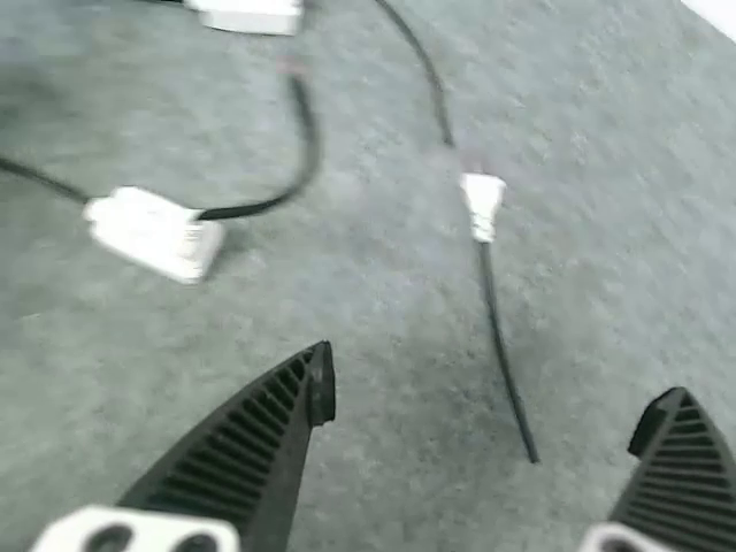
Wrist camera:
Next: depth of the spot at pixel (439, 261) minus depth of the spot at pixel (97, 338). In mm, please. Just the number.
Answer: 55
Looking at this photo, what's the depth of the spot at pixel (139, 168) (mm)? Just the number.
Answer: 275
Where along the depth axis is the spot at pixel (365, 269), counting from the camera (mm)? Just the number.
Answer: 288
Need depth of the spot at pixel (390, 412) from the camera. In mm, please. Just the number.
Answer: 275
Depth to the spot at pixel (266, 222), please. In mm, please. Just the number.
Answer: 280
How far away from the viewer does the spot at pixel (59, 191) sit (mm)? Just the number.
Answer: 258
Checking: how far is the spot at pixel (59, 191) from the spot at pixel (97, 338) (mm)? Just the number.
Answer: 76
